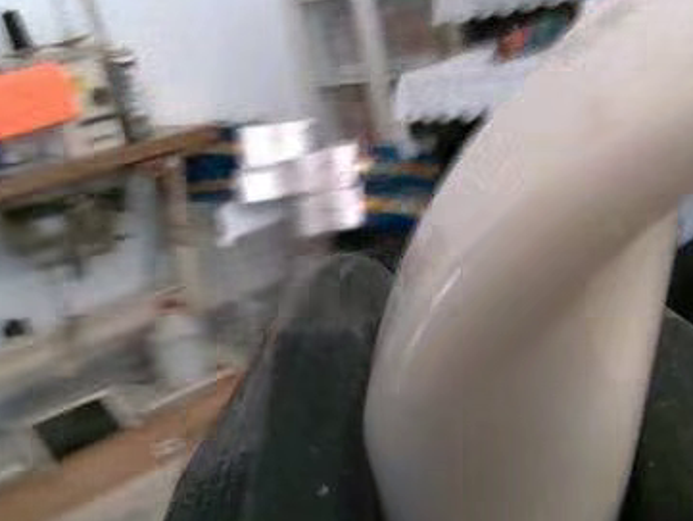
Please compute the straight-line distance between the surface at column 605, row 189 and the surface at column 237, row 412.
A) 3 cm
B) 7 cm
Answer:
A)
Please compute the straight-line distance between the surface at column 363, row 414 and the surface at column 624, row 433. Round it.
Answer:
2 cm.
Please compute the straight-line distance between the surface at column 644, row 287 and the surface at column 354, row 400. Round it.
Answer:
2 cm.
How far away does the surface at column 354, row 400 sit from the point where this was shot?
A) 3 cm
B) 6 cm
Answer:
B)
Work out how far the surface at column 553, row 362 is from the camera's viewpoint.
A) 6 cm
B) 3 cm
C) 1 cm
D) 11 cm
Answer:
A)
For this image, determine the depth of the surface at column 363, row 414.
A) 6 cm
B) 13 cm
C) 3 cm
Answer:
A)
